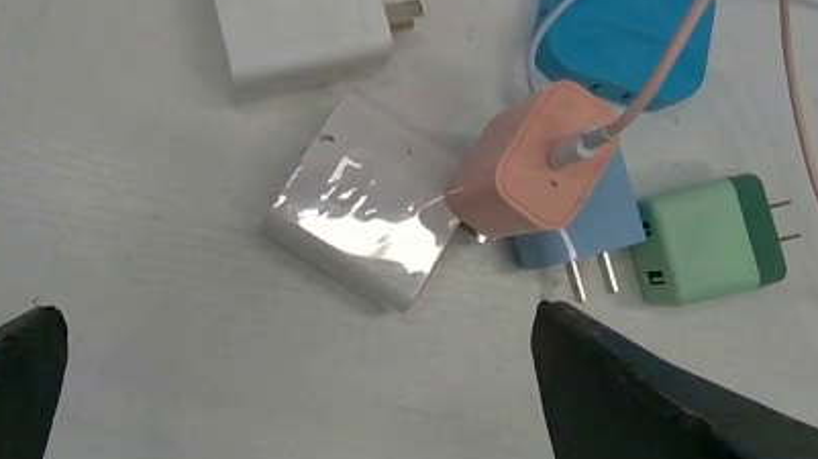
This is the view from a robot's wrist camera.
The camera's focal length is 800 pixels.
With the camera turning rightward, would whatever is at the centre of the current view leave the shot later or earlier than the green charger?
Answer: earlier
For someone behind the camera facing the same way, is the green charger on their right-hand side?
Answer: yes
